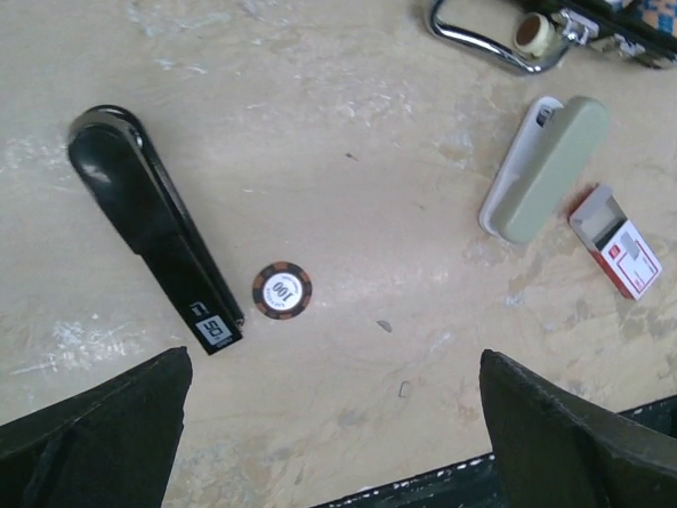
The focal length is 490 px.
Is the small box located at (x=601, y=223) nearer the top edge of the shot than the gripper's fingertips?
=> yes
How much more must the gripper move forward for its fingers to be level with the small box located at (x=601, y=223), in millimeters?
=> 214
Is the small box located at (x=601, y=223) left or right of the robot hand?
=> right
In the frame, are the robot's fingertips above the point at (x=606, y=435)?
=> yes
